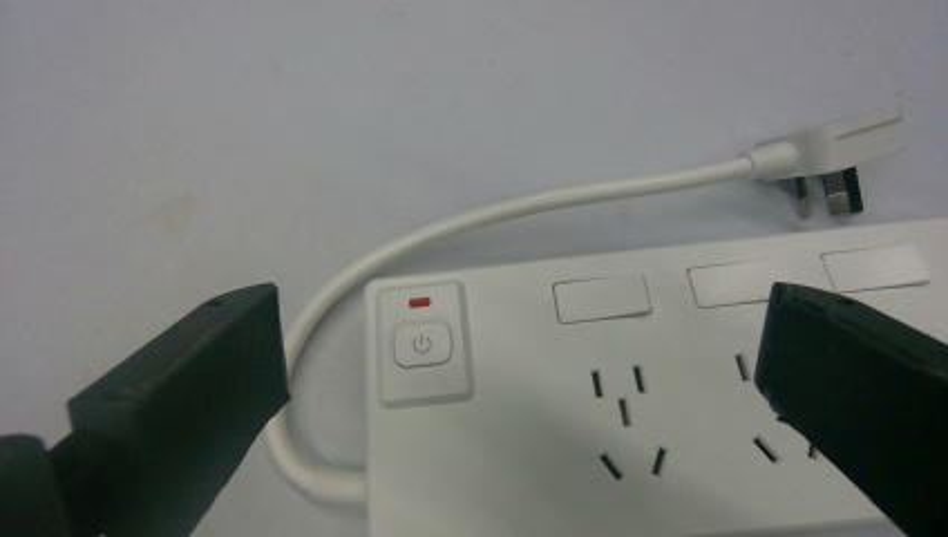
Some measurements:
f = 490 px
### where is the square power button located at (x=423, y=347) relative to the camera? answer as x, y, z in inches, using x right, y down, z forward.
(-0.6, 1.0, 6.0)

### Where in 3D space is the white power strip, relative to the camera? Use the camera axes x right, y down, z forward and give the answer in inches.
(1.1, 1.7, 5.7)

